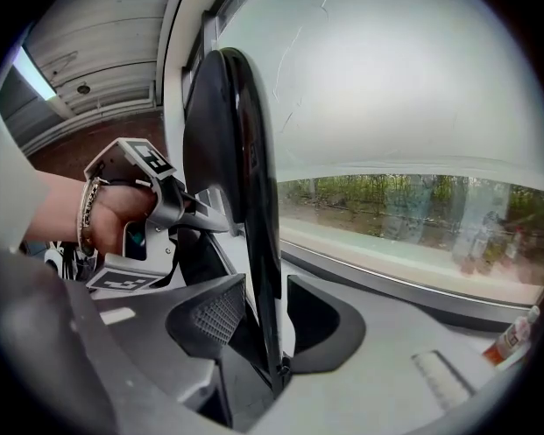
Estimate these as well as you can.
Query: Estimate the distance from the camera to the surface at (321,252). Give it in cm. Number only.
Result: 54.5
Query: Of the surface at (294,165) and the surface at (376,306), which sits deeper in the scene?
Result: surface at (294,165)
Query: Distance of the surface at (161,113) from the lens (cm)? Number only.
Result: 163.0
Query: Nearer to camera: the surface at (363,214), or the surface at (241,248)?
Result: surface at (363,214)
